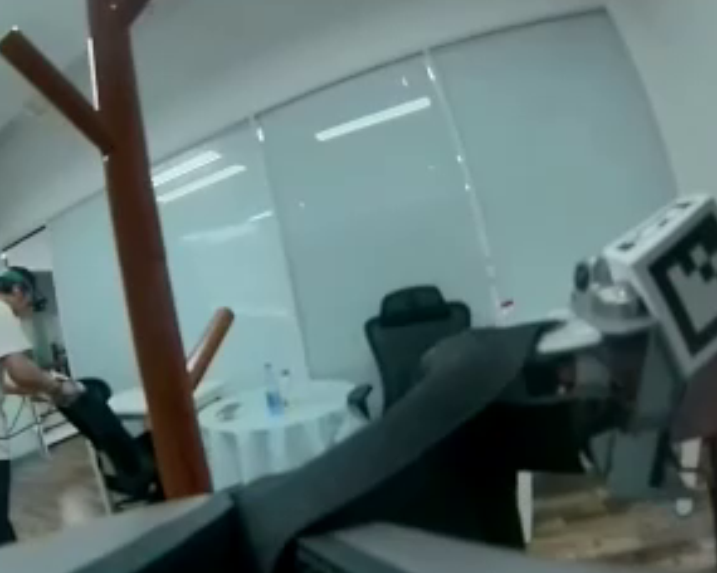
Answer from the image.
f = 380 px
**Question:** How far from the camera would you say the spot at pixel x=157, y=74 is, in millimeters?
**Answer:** about 2452 millimeters

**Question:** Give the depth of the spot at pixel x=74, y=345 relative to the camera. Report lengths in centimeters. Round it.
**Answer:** about 272 centimeters

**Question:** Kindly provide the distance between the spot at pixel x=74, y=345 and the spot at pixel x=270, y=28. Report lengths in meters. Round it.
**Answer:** about 3.09 meters

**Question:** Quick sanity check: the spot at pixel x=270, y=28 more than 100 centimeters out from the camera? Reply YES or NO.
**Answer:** YES

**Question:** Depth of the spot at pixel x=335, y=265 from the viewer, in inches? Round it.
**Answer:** about 90 inches

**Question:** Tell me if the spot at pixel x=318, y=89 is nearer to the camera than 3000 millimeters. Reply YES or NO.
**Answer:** YES

